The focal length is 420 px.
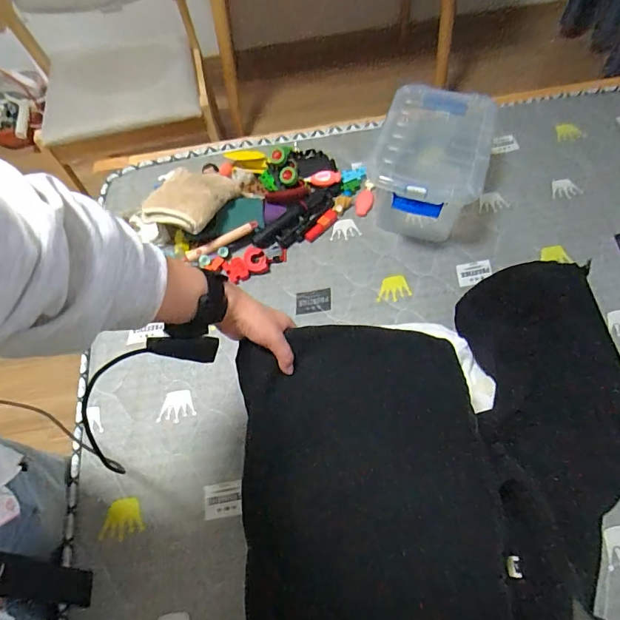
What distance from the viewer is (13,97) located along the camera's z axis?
170.2 cm

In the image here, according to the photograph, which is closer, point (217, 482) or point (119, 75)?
point (217, 482)

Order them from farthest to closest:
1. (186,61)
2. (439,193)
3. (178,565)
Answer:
(186,61) → (439,193) → (178,565)

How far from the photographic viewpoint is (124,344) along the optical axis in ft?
2.57

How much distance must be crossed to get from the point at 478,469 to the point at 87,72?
1.81 meters

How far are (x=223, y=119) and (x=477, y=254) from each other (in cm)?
134.8

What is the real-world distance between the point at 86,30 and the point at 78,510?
1.45m

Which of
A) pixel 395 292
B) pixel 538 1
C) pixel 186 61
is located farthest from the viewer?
pixel 538 1

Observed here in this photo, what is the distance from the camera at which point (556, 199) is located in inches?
33.45

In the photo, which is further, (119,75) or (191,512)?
(119,75)

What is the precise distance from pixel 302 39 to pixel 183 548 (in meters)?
1.91

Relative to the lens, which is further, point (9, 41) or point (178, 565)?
point (9, 41)

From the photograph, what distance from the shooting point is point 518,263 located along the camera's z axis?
79.8 cm

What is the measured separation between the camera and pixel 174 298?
40.8cm

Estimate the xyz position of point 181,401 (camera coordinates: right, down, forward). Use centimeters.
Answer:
(-22.2, 15.8, 72.7)

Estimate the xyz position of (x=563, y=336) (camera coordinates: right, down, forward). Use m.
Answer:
(0.401, 0.042, 0.665)

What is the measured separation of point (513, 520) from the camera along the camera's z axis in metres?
0.49

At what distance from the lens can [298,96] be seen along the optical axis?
1710 mm

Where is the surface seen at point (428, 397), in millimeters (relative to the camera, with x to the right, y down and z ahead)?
(146, 109, 521)

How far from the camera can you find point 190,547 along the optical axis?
0.62 m

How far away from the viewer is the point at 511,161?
2.980 feet

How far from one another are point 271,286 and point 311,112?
1.20m

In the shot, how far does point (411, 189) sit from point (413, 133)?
14.6 centimetres
